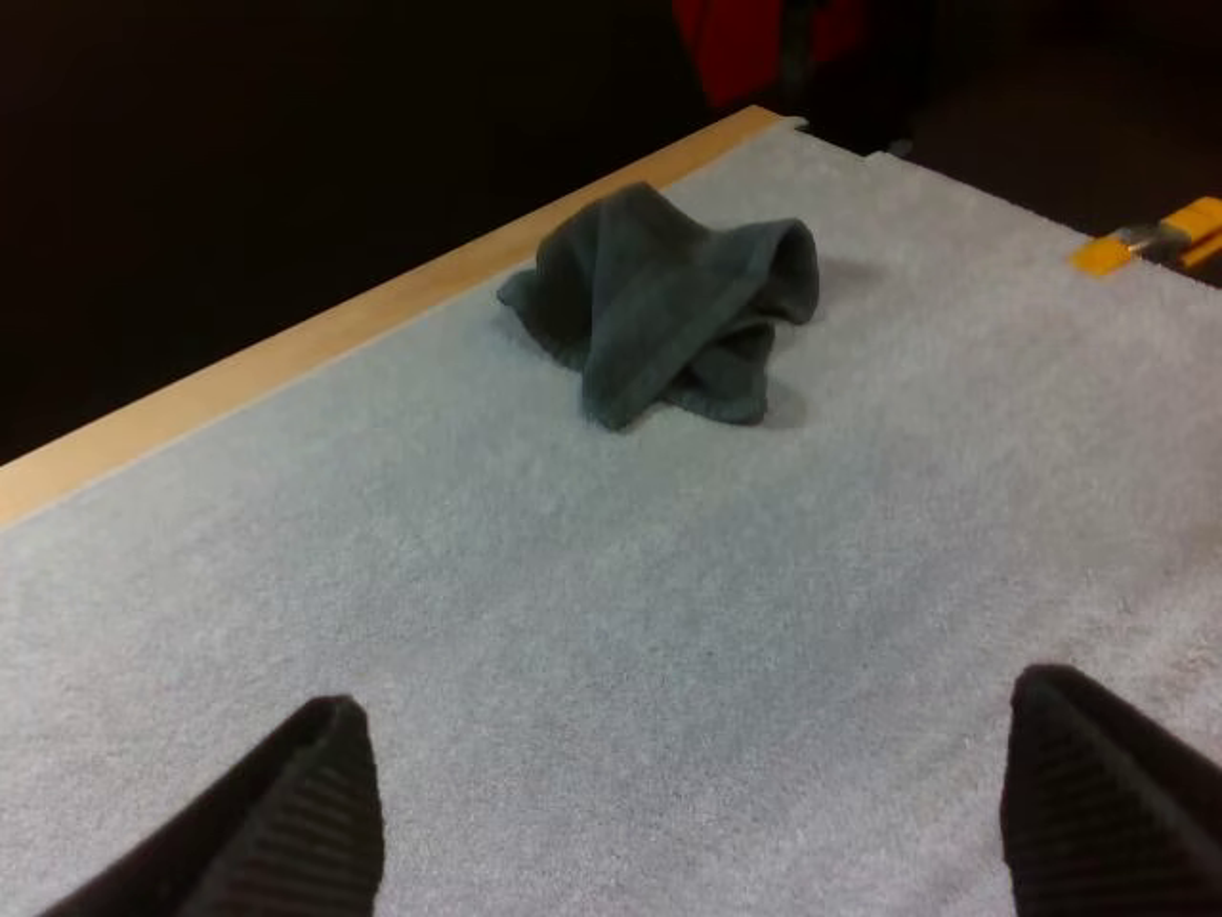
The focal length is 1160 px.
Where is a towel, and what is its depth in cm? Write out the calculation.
Position in the image: (655, 304)
Endpoints: (512, 279), (772, 340)
Size in pixels = √((772 - 512)² + (340 - 279)²) = 267 px
True size ≈ 16.4 cm
Distance = focal length · true size / size in pixels = 1160 · 16.4 / 267 = 71.3 cm
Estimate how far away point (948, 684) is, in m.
0.500
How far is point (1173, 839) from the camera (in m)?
0.078
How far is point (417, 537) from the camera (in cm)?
59.4
